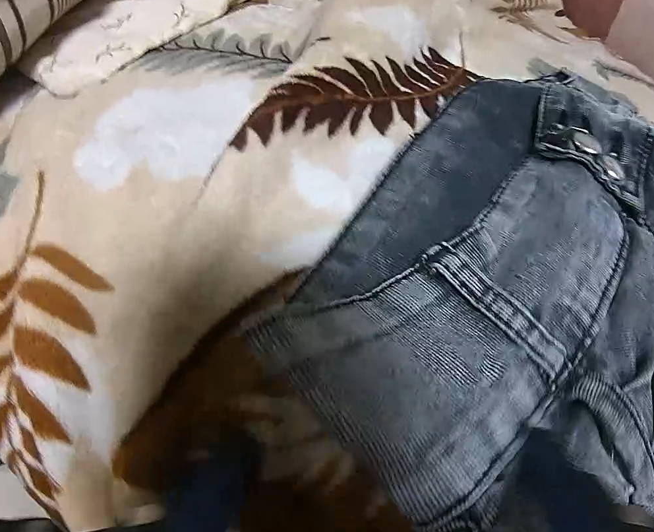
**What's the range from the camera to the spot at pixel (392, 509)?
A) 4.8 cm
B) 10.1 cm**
B

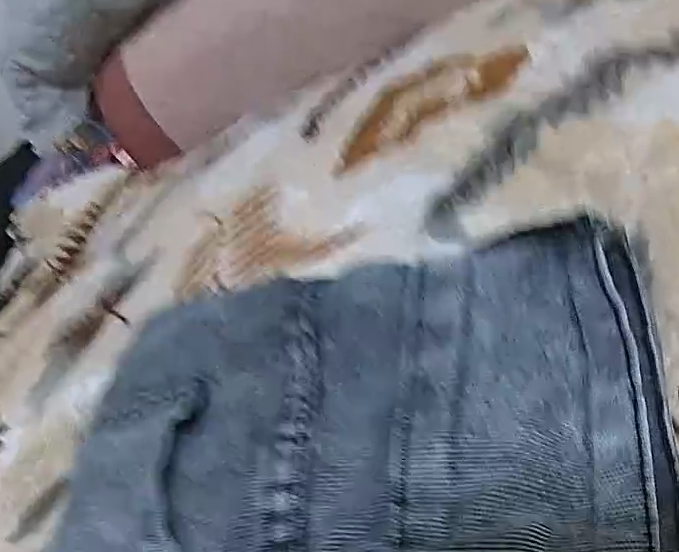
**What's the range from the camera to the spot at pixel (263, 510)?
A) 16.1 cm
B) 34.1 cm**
A

